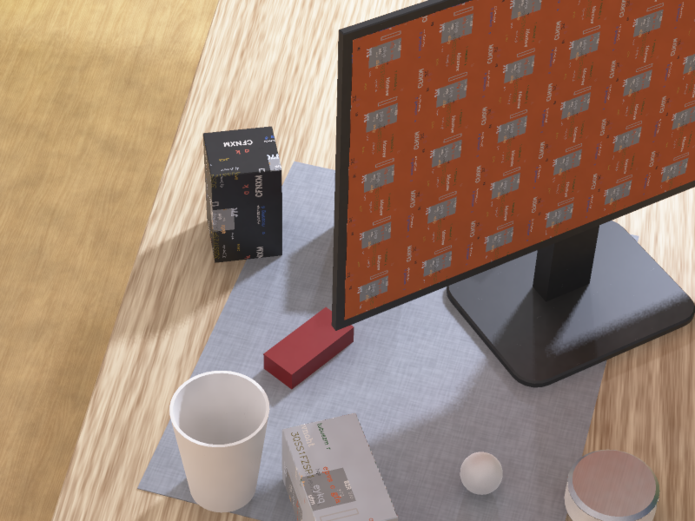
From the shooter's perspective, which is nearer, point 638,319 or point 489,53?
point 489,53

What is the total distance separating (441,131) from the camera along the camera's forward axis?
1553 mm

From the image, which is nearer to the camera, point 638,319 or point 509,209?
point 509,209

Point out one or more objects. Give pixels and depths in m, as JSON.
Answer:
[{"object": "box", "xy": [243, 194], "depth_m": 1.809}, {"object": "can", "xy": [611, 488], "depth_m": 1.630}]

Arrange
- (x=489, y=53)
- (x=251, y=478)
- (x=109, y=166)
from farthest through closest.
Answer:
(x=109, y=166), (x=251, y=478), (x=489, y=53)

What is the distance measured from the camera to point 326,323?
178.5 centimetres

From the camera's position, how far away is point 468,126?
1.57 m

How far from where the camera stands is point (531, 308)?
182.3 cm

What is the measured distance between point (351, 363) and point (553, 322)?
0.699ft

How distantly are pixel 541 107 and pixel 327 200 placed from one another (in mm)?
402

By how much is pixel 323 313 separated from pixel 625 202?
0.32 meters

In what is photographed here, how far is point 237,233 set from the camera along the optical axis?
1847 millimetres

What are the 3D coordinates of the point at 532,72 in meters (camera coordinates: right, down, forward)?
(0.163, -0.166, 1.564)

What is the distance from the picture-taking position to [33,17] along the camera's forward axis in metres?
3.16

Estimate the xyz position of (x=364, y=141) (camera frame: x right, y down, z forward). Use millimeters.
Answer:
(14, -101, 1510)

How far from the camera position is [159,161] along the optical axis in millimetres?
2901

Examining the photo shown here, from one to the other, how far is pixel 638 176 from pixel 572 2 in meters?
0.28

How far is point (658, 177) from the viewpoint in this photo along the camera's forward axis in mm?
1770
